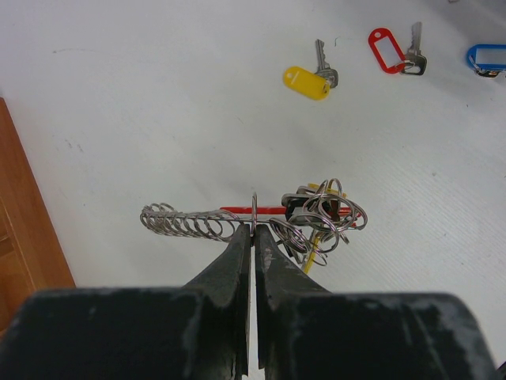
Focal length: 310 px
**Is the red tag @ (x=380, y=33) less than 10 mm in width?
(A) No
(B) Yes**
A

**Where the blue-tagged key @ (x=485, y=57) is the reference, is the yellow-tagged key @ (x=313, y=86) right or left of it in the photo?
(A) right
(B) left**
B

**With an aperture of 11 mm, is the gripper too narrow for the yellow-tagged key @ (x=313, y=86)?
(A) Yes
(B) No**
A

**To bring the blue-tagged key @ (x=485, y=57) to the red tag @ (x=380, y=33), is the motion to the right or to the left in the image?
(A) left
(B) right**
A

